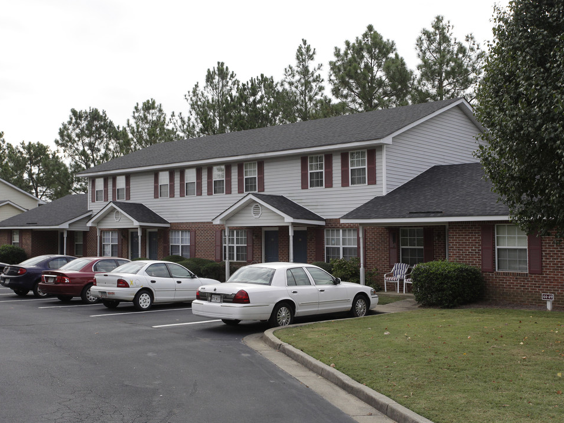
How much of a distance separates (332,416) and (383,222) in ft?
42.8

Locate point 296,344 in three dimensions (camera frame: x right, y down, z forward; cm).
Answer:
(27, 241, 1027)

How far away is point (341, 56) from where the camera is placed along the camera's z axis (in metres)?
42.7

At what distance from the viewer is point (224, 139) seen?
31.3 m

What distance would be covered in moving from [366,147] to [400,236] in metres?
3.62

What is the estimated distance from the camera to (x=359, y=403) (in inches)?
275

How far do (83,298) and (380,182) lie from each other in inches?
441

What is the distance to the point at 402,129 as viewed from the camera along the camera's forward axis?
2153 cm

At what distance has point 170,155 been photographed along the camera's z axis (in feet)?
101

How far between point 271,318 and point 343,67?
108 ft

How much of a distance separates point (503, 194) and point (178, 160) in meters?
20.0

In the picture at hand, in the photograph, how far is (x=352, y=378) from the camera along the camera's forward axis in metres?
7.78

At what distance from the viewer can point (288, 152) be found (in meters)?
23.6

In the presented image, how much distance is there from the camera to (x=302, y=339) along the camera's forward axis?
10.7 metres

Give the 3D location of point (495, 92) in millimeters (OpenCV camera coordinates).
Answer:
(3986, -2221, 10634)

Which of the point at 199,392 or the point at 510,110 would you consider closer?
the point at 199,392

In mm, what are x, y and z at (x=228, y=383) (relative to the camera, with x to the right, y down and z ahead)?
(-740, 2372, 7802)

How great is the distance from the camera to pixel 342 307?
1380 cm

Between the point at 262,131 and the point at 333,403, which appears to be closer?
the point at 333,403

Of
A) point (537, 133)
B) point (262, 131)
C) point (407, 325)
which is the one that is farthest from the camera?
point (262, 131)

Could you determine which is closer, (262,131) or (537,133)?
(537,133)

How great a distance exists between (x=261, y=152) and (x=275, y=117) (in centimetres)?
2249

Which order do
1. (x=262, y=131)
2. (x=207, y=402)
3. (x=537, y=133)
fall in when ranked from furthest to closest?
(x=262, y=131) > (x=537, y=133) > (x=207, y=402)
